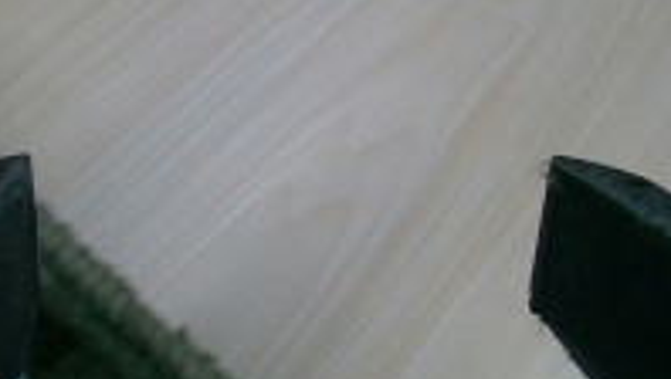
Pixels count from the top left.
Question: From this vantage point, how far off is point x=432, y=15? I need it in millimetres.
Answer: 317 millimetres

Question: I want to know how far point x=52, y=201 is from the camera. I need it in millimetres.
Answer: 254 millimetres

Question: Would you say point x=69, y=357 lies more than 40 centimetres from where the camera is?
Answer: no

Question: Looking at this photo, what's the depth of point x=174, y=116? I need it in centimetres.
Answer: 28 centimetres

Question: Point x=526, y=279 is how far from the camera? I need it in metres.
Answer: 0.27 metres

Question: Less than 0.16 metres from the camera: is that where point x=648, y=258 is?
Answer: yes

